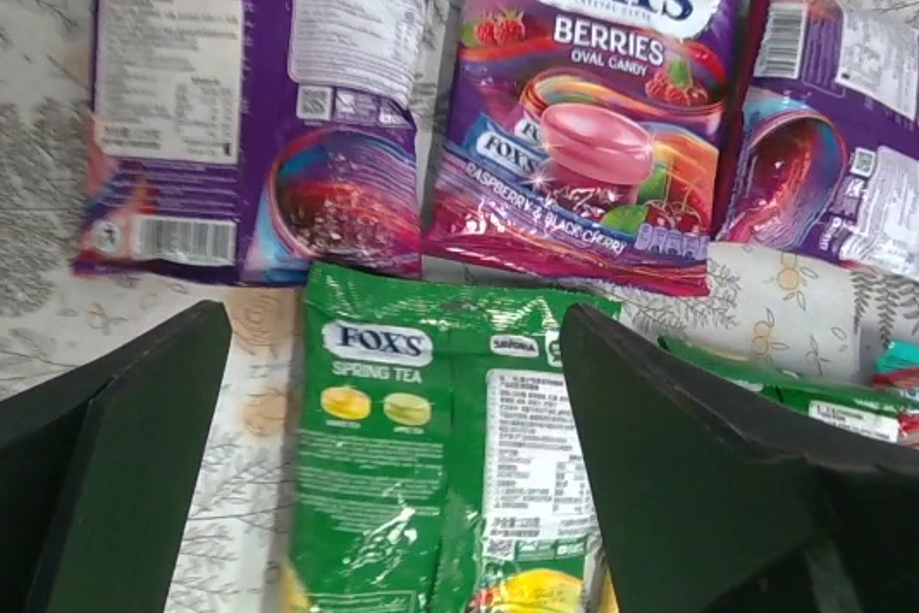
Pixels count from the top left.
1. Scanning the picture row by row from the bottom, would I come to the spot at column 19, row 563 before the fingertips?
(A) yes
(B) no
A
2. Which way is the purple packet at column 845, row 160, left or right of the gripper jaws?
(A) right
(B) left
A
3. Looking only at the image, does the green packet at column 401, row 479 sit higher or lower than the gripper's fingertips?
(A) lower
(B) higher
A
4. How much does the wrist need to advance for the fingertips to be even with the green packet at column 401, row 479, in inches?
0.3 in
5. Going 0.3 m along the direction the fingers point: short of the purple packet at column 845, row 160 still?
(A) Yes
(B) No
B
